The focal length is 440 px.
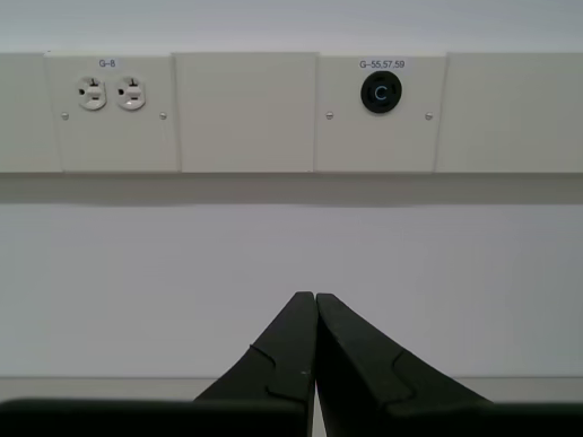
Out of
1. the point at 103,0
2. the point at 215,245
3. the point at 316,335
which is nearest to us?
the point at 316,335

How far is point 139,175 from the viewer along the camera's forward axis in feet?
1.562

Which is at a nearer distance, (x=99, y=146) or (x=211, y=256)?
(x=99, y=146)

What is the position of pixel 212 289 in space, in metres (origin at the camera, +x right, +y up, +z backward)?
(-0.098, -0.089, -0.538)

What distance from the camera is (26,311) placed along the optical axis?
1.771ft

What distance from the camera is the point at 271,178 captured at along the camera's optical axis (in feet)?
1.587

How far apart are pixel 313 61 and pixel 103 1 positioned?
0.211 meters

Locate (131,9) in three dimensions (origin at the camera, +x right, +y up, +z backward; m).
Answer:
(-0.155, 0.202, -0.418)

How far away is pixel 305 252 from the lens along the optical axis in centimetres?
52.1

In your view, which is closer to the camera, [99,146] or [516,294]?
[99,146]

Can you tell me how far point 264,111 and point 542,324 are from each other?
0.452m

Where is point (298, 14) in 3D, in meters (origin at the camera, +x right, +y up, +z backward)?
(0.007, 0.197, -0.424)

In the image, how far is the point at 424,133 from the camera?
0.442 m

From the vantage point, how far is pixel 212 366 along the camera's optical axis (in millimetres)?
576

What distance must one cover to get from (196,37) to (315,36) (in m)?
0.117

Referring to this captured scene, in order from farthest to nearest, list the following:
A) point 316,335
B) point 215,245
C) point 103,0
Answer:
point 215,245 → point 103,0 → point 316,335

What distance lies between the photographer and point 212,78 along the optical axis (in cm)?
41.7

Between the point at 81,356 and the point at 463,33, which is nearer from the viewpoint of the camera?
the point at 463,33

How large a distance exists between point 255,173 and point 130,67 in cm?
16.4

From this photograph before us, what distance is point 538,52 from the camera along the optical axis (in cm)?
41.9

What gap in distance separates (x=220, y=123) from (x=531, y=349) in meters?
0.501

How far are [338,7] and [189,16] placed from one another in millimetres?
144

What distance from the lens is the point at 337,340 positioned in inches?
3.05
